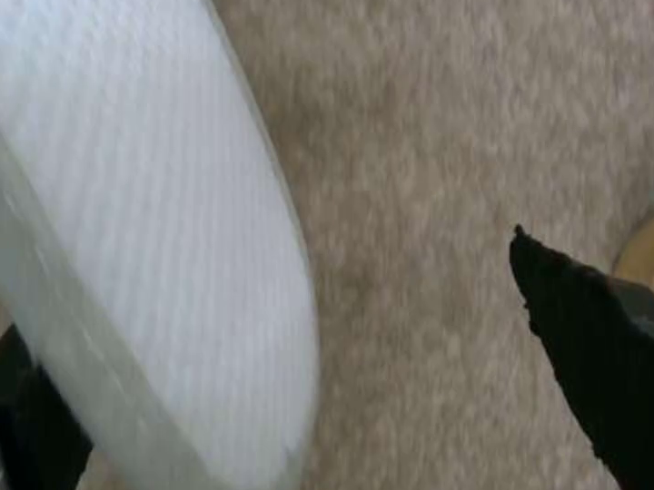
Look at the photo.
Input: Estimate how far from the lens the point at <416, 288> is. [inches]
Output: It's roughly 6.9 inches from the lens.
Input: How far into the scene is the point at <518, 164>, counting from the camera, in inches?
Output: Roughly 7.7 inches from the viewpoint.
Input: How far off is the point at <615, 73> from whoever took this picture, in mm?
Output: Its depth is about 220 millimeters.
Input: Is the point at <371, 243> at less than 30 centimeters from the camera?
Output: Yes
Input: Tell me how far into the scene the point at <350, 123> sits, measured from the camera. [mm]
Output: Estimated at 162 millimeters.
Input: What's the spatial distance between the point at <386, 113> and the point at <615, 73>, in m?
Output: 0.129 meters or so.
